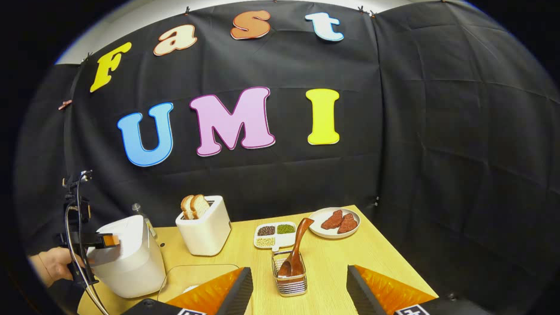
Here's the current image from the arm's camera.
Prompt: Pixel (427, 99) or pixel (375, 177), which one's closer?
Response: Pixel (427, 99).

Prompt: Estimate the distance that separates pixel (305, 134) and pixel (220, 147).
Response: About 0.387 m.

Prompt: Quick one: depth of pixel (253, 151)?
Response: About 0.864 m.

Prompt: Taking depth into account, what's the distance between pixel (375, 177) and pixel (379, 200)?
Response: About 0.155 m.

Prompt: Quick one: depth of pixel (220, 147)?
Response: About 0.844 m.

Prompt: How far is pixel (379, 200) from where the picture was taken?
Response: About 0.969 m.

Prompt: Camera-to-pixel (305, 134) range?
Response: About 0.877 m.

